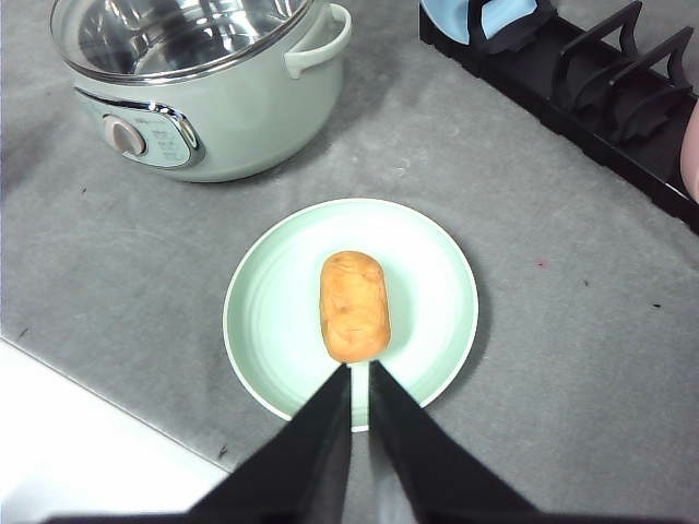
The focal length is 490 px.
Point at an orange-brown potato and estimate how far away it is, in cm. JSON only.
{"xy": [355, 326], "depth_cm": 34.4}
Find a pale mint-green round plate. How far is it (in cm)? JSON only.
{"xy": [280, 360], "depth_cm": 38.7}
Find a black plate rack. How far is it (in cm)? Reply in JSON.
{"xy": [637, 139], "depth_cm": 45.5}
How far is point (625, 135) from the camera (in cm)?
45.0
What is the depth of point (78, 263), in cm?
46.4
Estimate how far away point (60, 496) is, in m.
0.359
